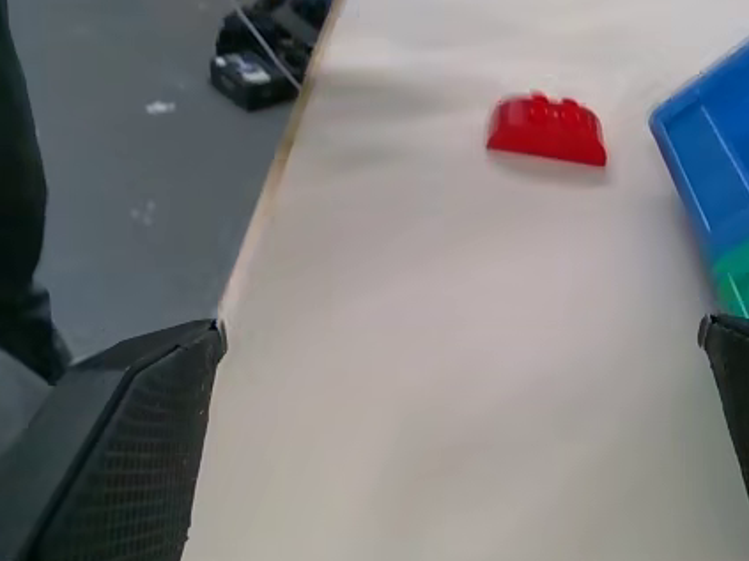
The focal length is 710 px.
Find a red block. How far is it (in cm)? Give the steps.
Position in the image: (533, 124)
Opposite edges: (493, 118), (601, 135)
Apparent size = sqrt((601 - 493)^2 + (135 - 118)^2) = 109 px
Real size ≈ 5.4 cm
Depth = focal length * real size / apparent size = 710 * 5.4 / 109 = 35.2 cm
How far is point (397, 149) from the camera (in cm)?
34.3
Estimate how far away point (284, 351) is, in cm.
23.6
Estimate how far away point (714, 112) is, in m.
0.33
